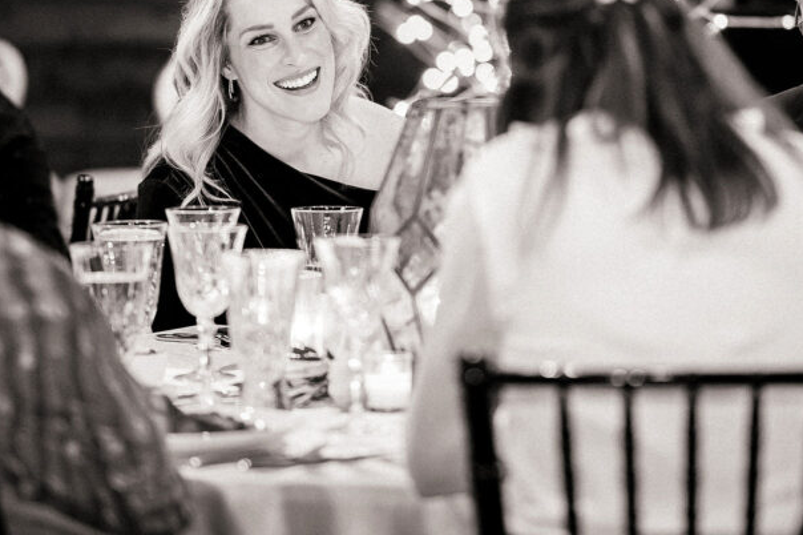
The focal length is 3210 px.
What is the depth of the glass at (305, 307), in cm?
392.0
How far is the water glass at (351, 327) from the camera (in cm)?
330.0
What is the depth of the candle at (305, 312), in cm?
392.0
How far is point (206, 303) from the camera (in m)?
3.458
